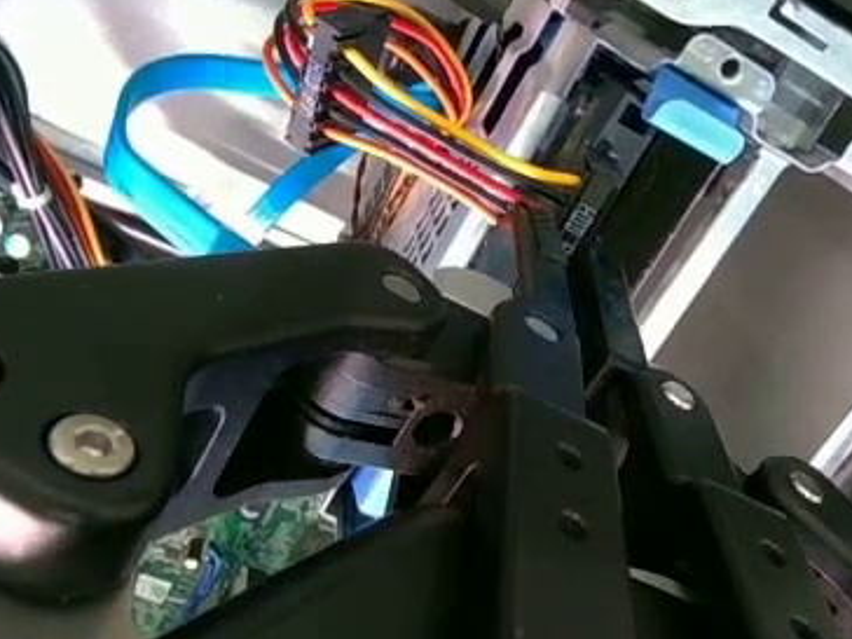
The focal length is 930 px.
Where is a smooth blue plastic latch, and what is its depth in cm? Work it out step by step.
Position in the image: (682, 108)
Opposite edges: (651, 89), (745, 142)
Span in pixels = sqrt((745 - 651)**2 + (142 - 89)**2) = 108 px
Actual span ~ 1.7 cm
Distance from the camera = focal length * actual span / span in pixels = 930 * 1.7 / 108 = 14.6 cm
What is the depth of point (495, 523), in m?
0.09
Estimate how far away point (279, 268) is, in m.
0.11
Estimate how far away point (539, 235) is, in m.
0.16
